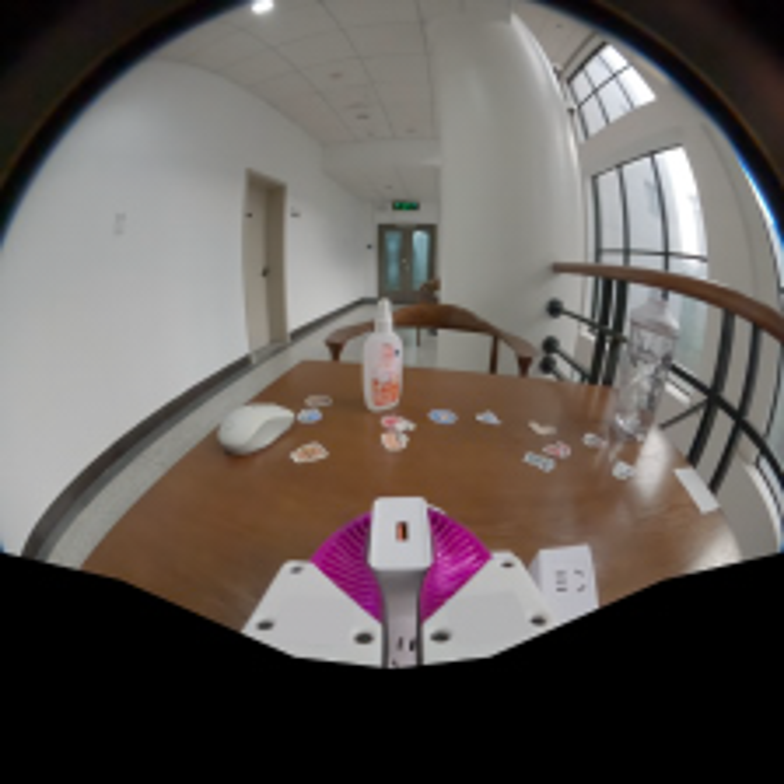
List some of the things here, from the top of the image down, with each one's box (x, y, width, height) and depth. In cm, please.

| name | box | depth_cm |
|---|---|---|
| clear plastic bottle | [612, 290, 67, 151] | 29.9 |
| white spray bottle | [364, 298, 38, 115] | 38.9 |
| brown wooden chair | [326, 304, 210, 74] | 107.2 |
| white computer mouse | [217, 402, 77, 53] | 31.0 |
| small sticker | [382, 430, 28, 22] | 35.6 |
| small sticker | [290, 441, 39, 21] | 32.9 |
| small sticker | [542, 441, 28, 17] | 33.6 |
| small sticker | [612, 462, 25, 18] | 28.3 |
| white paper card | [528, 546, 70, 77] | 14.2 |

